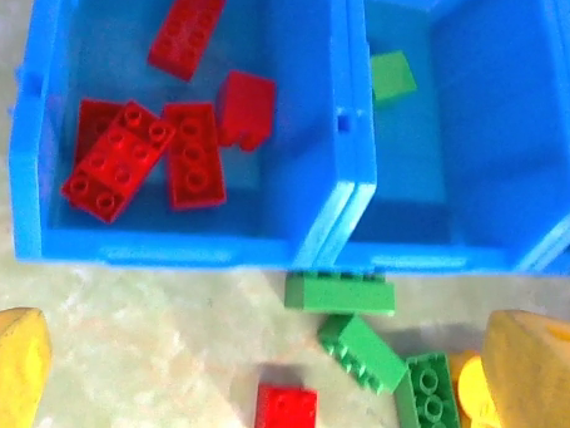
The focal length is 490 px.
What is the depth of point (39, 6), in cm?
21.1
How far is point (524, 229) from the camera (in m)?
0.310
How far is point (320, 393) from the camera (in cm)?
31.4
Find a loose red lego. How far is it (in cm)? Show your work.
Position in the image: (286, 413)
Edge pixels: (256, 414), (315, 419)
Size in pixels = √((315 - 256)² + (419 - 414)²) = 59 px
Actual size ≈ 3.4 cm
Depth = focal length × actual size / size in pixels = 490 × 3.4 / 59 = 28.2 cm
